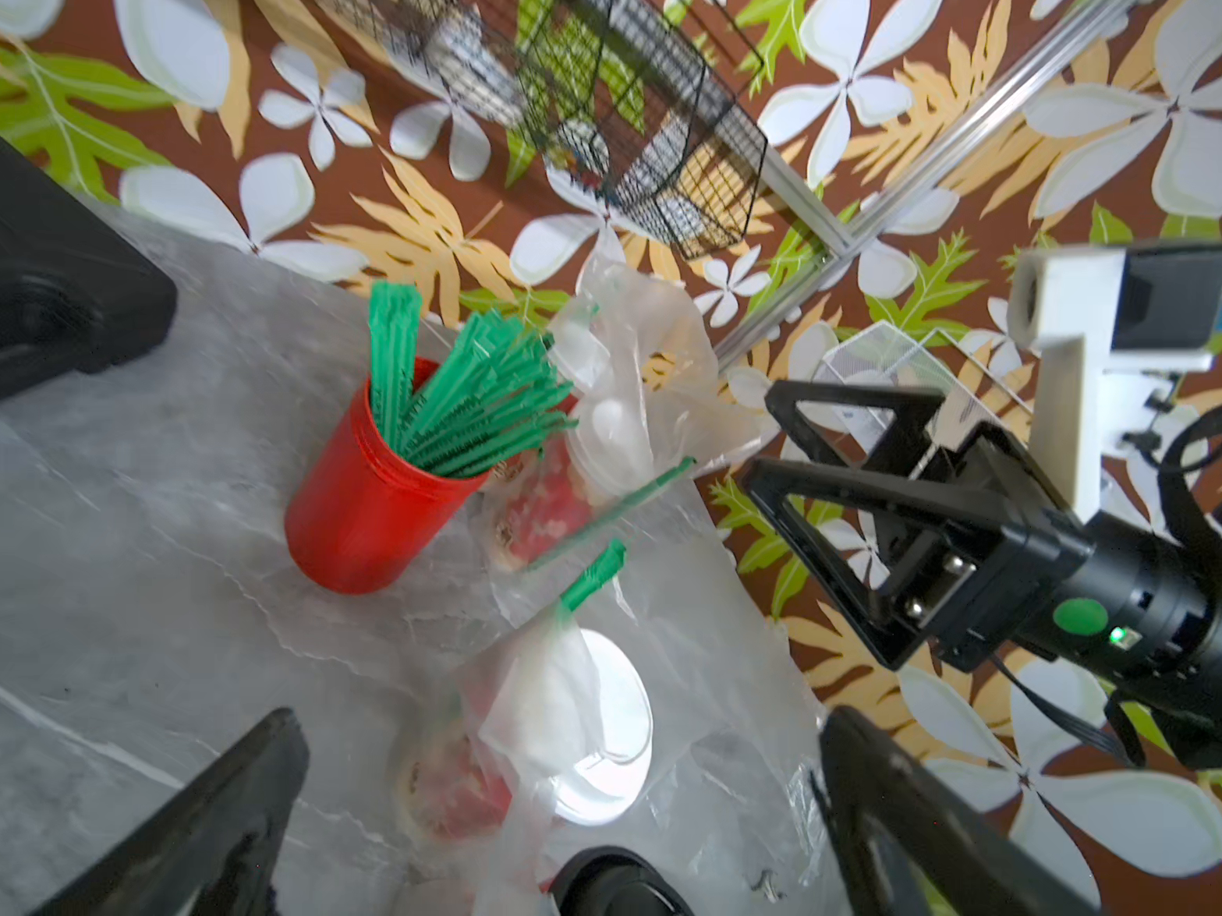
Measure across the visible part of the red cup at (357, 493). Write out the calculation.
True size ≈ 9.2 cm
Opposite edges: (316, 461), (423, 546)
Apparent size = √((423 - 316)² + (546 - 461)²) = 137 px
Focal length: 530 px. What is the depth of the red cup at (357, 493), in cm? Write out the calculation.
Depth = focal length × true size / apparent size = 530 × 9.2 / 137 = 35.6 cm
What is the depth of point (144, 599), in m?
0.329
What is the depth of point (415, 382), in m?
0.384
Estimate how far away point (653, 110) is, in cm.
58.5
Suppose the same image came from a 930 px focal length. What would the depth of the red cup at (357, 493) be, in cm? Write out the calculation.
Depth = focal length × true size / apparent size = 930 × 9.2 / 137 = 62.5 cm
